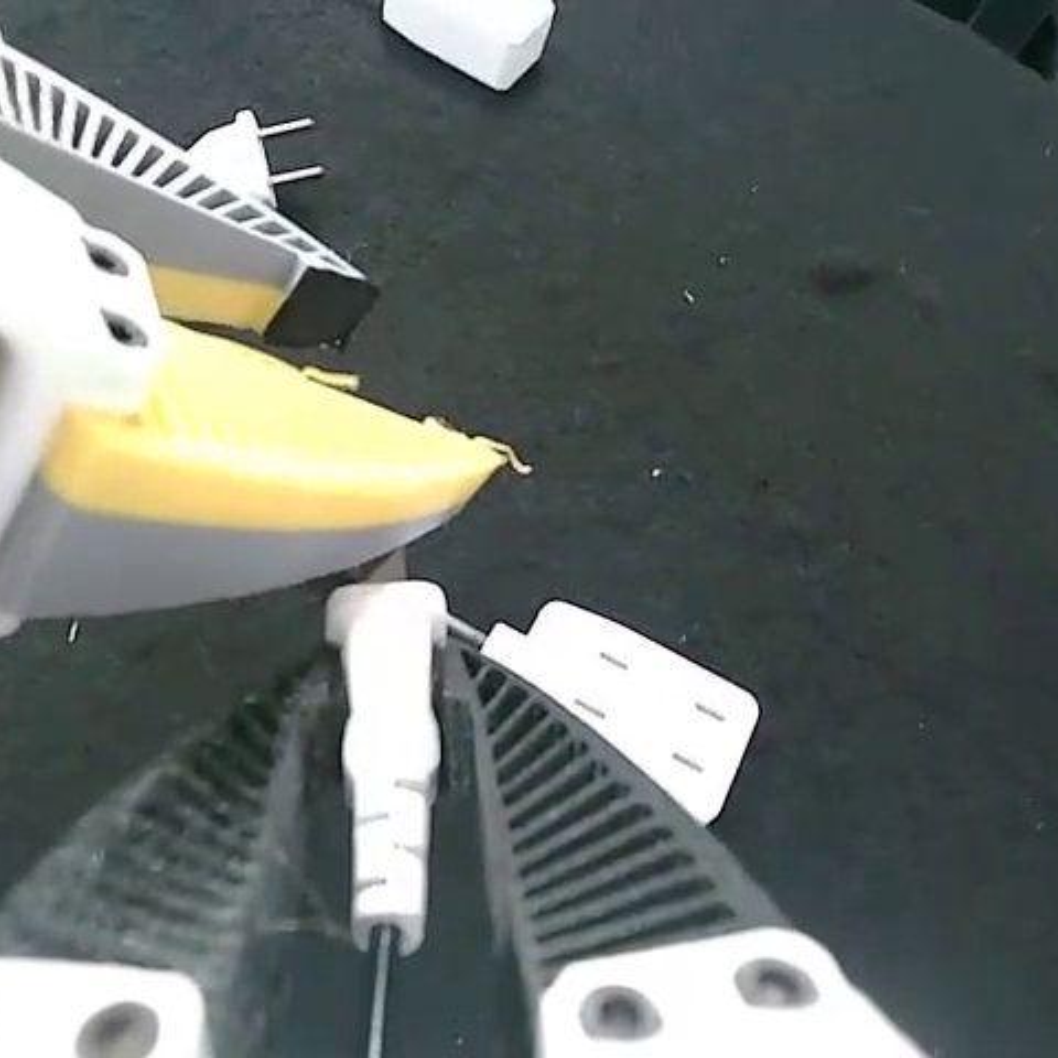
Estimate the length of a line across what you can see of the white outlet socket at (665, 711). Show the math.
Real size ~ 5.0 cm
Edge pixels: (537, 612), (738, 768)
Size in pixels = sqrt((738 - 537)**2 + (768 - 612)**2) = 254 px
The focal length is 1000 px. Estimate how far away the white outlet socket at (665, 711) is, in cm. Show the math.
Distance from the camera = focal length * real size / size in pixels = 1000 * 5.0 / 254 = 19.7 cm
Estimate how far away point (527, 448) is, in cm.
25.2
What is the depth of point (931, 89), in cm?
35.6
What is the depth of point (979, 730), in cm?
23.2
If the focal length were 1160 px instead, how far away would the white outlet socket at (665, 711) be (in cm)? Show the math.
Distance from the camera = focal length * real size / size in pixels = 1160 * 5.0 / 254 = 22.8 cm
